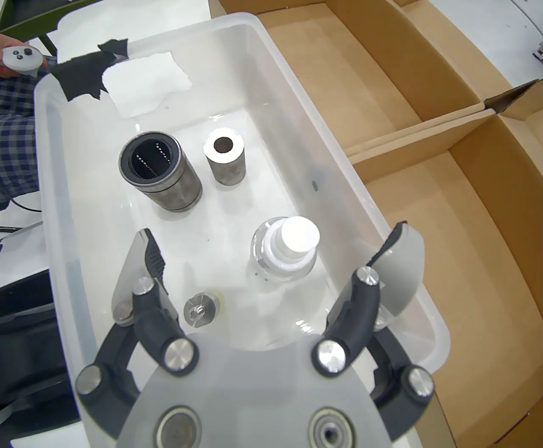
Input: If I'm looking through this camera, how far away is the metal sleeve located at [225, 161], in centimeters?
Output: 18cm or so.
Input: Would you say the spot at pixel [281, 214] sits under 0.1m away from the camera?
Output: Nope.
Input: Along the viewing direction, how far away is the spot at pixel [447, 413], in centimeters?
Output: I'd say 17cm.
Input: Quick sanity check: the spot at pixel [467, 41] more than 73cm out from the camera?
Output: Nope.
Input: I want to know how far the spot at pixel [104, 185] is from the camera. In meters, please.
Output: I'd say 0.23m.
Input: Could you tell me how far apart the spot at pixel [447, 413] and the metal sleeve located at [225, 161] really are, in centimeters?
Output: That's roughly 32cm.
